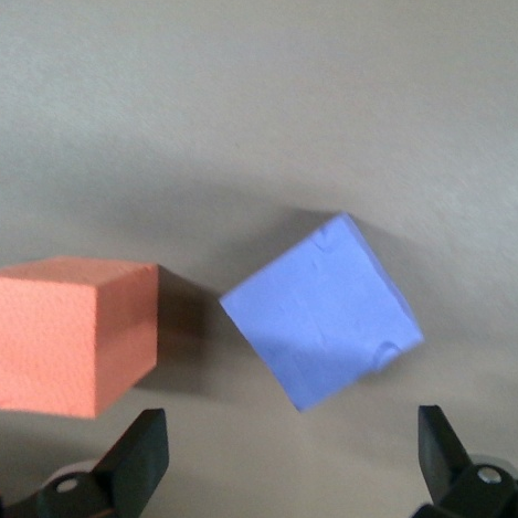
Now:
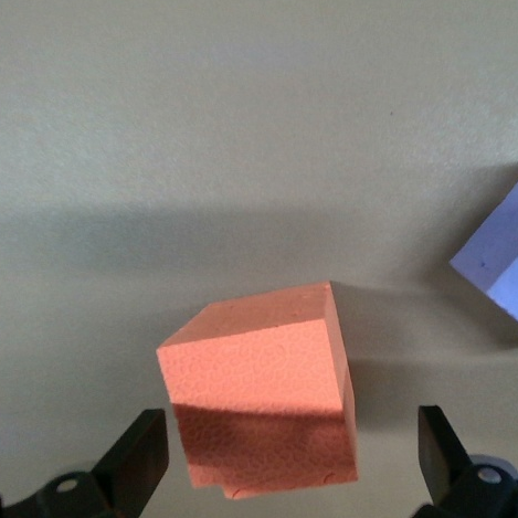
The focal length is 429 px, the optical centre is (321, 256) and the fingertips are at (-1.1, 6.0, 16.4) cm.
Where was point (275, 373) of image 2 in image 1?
[50, 318]
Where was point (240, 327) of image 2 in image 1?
[39, 276]
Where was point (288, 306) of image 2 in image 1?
[95, 272]
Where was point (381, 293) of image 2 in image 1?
[198, 286]
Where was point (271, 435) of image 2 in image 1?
[35, 364]
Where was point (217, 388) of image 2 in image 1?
[4, 317]
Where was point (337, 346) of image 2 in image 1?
[127, 314]
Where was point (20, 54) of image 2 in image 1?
out of view
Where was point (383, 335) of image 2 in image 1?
[192, 321]
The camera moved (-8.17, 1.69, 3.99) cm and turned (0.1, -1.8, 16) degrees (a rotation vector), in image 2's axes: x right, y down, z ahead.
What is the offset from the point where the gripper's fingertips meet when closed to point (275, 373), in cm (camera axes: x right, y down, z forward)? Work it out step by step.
Same point in image 1: (50, 318)
Lens distortion: small
Corrected for the turn = (50, 318) rotated by (-0.1, 1.8, -16) degrees = (95, 387)
Shift in x = 95 - 275 = -180 px
Pixels from centre = 95 - 321 = -226 px
Depth = (focal length * move right - pixels from centre * move ahead) / shift = (429 * (-8.17) - (-226) * 3.99) / (-180) = (-3504.93 - (-901.74)) / (-180) = -2603.19 / (-180) = 14.5 cm
Right of the camera = (x - centre x) * depth / focal length = (275 - 321) * 14.5 / 429 = -1.6 cm
Down from the camera = (y - centre y) * depth / focal length = (373 - 256) * 14.5 / 429 = 4.0 cm
From the fingertips = (right, down, depth) - fingertips = (-1.6, 4.0, 14.5) - (-1.1, 6.0, 16.4) = (-0.5, -2.0, -1.9) cm
Would the fingertips close on that exact spot? no
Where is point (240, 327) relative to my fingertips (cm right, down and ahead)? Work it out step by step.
Same point in image 1: (39, 276)
Lens distortion: small
Corrected for the turn = (39, 276) rotated by (-0.1, 1.8, -16) degrees = (74, 350)
Shift in x = 74 - 240 = -166 px
Pixels from centre = 74 - 321 = -247 px
Depth = (focal length * move right - pixels from centre * move ahead) / shift = (429 * (-8.17) - (-247) * 3.99) / (-166) = (-3504.93 - (-985.53)) / (-166) = -2519.4 / (-166) = 15.2 cm
Right of the camera = (x - centre x) * depth / focal length = (240 - 321) * 15.2 / 429 = -2.9 cm
Down from the camera = (y - centre y) * depth / focal length = (327 - 256) * 15.2 / 429 = 2.5 cm
From the fingertips = (right, down, depth) - fingertips = (-2.9, 2.5, 15.2) - (-1.1, 6.0, 16.4) = (-1.8, -3.5, -1.2) cm
Would the fingertips close on that exact spot? no
